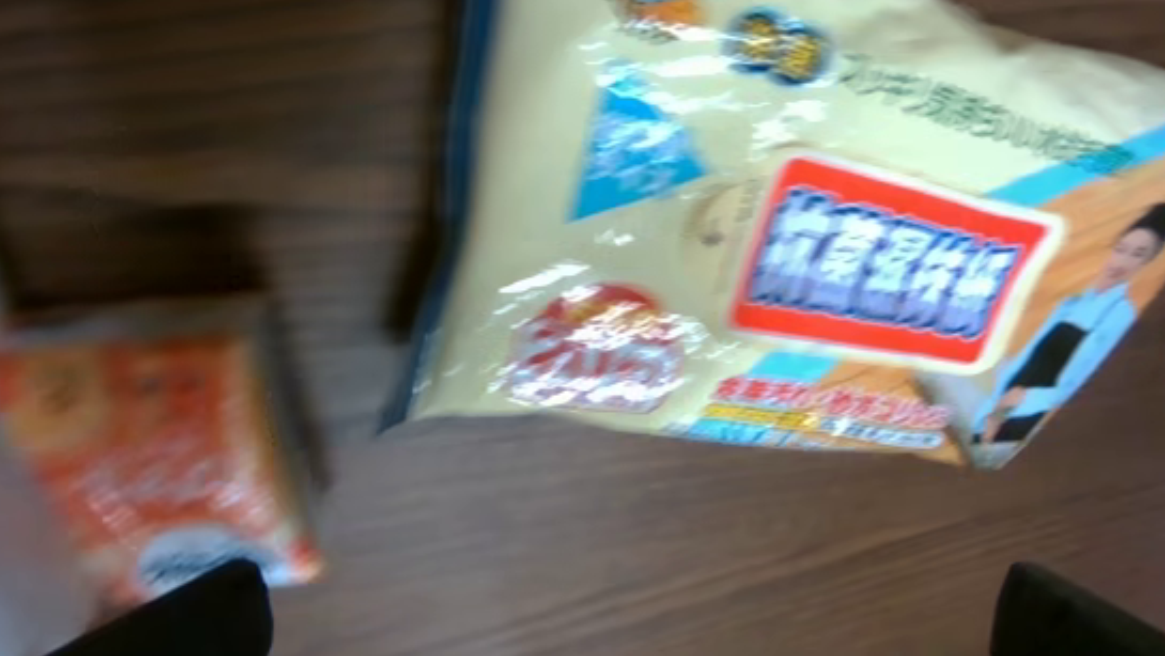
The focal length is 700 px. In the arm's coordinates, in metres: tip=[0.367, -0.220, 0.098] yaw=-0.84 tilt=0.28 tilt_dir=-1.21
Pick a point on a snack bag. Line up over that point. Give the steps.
Snack bag: at (832, 212)
Spot straight below the gripper: (529, 332)
Gap right in the image ~ 0.070 m
Gap up in the image ~ 0.023 m
Image right, in the arm's axes = (cos(yaw), sin(yaw)) = (cos(-0.84), sin(-0.84)) = (0.667, -0.745)
Image up, in the arm's axes = (-sin(yaw), cos(yaw)) = (0.745, 0.667)
Move = gap right * image right + gap up * image up = 0.070 * (0.667, -0.745) + 0.023 * (0.745, 0.667) = (0.064, -0.037) m
Target = tip + move = (0.367, -0.220) + (0.064, -0.037) = (0.431, -0.257) m
Length of the move = sqrt(0.064**2 + (-0.037)**2) = 0.074 m
Lined up already (within 0.02 m)? 0.074 >= 0.02, so no
